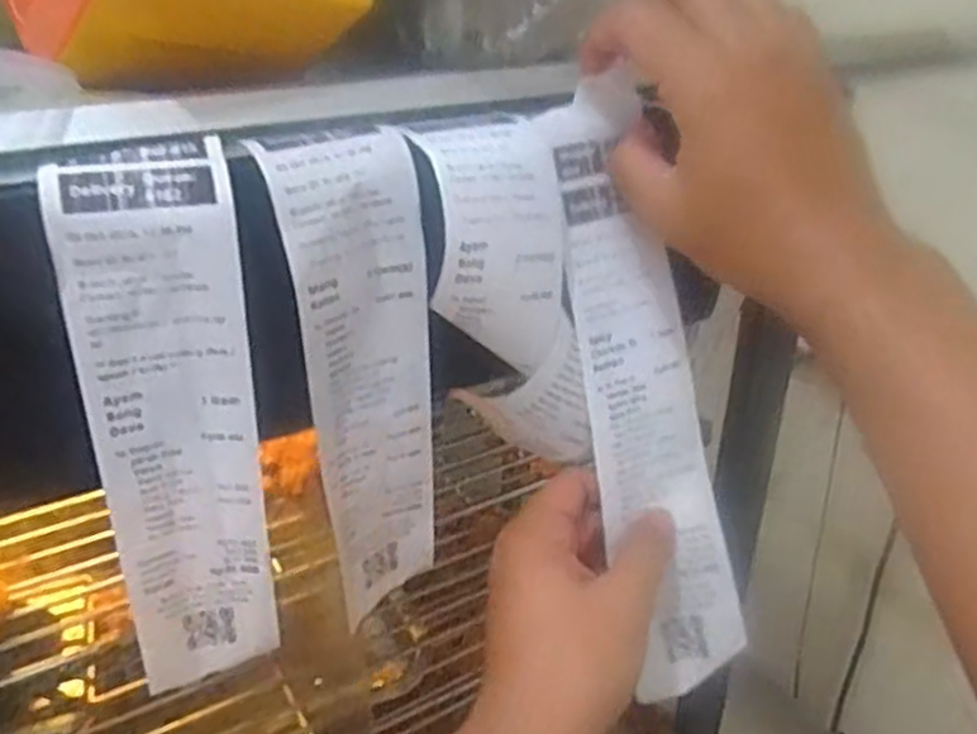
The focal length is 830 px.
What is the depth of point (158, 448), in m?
0.303
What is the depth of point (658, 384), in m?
0.345
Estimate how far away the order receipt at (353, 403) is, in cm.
34.5
